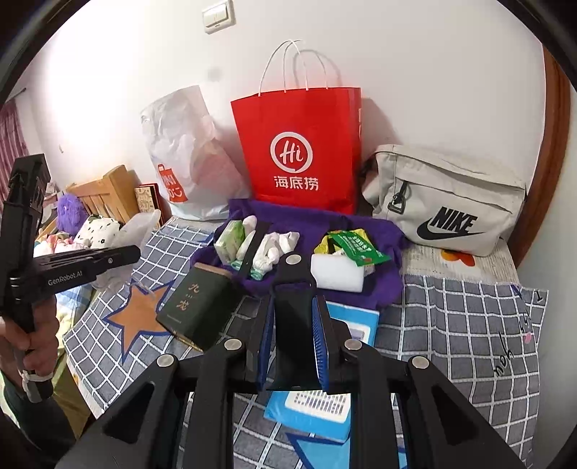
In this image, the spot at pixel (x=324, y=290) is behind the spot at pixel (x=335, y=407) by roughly 16.2 cm.
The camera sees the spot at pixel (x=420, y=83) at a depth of 30.4 cm.
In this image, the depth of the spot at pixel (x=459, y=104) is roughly 29.2 cm.
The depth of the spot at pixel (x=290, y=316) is 11.9 cm.
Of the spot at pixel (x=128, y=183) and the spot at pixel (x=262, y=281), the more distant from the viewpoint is the spot at pixel (x=128, y=183).
